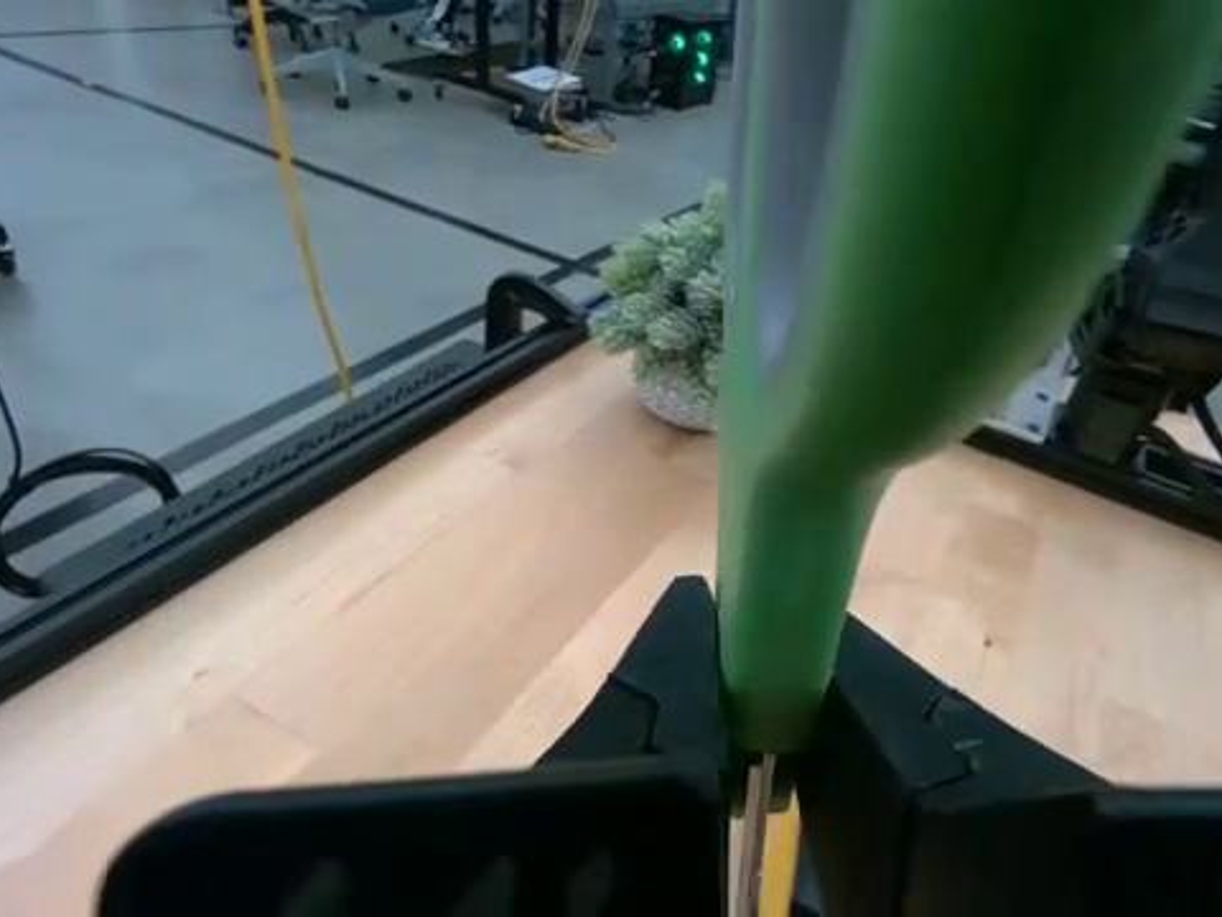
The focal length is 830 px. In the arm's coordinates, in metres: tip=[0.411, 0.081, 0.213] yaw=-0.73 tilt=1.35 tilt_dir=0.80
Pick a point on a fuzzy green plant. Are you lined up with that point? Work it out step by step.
Fuzzy green plant: at (658, 322)
Where the gripper would land if lowered straight down: below the picture
Offset right in the picture ~ -0.006 m
Offset up in the picture ~ 0.341 m
Picture right, in the arm's axes = (cos(yaw), sin(yaw)) = (cos(-0.73), sin(-0.73)) = (0.745, -0.667)
Picture up, in the arm's axes = (-sin(yaw), cos(yaw)) = (0.667, 0.745)
Move = offset right * picture right + offset up * picture up = -0.006 * (0.745, -0.667) + 0.341 * (0.667, 0.745) = (0.223, 0.258) m
Target = tip + move = (0.411, 0.081) + (0.223, 0.258) = (0.634, 0.339) m
Length of the move = sqrt(0.223**2 + 0.258**2) = 0.341 m
Lined up (within 0.02 m)? 0.341 >= 0.02, so no
